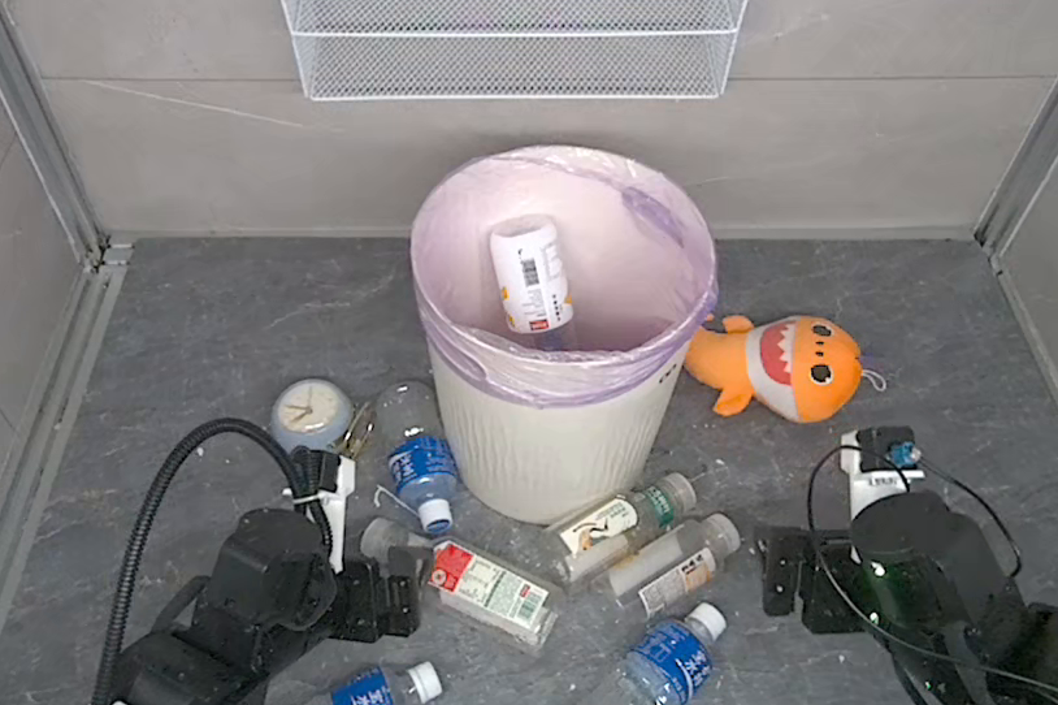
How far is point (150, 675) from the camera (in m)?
0.58
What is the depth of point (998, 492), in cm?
100.1
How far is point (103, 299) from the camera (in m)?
1.20
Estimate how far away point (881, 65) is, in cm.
106.5
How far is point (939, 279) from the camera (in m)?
1.20
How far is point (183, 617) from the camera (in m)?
0.63
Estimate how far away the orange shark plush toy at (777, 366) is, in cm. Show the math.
Edges: (777, 315), (777, 418)
True span ≈ 11.2 cm
Span in pixels = 418 - 315 = 103 px
Focal length ≈ 950 px
Distance = focal length · true span / span in pixels = 950 · 11.2 / 103 = 103.3 cm
